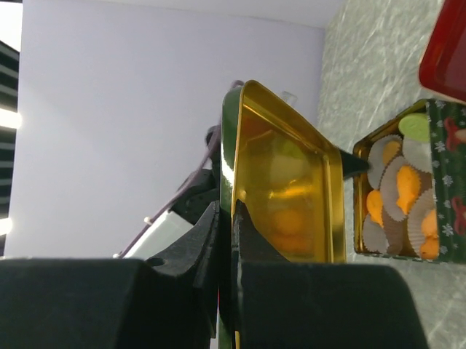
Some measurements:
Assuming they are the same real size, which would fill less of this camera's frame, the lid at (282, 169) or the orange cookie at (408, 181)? the orange cookie
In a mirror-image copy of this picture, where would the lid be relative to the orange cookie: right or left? right
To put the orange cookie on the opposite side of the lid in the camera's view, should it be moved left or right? left
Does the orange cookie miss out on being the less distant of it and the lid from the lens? yes
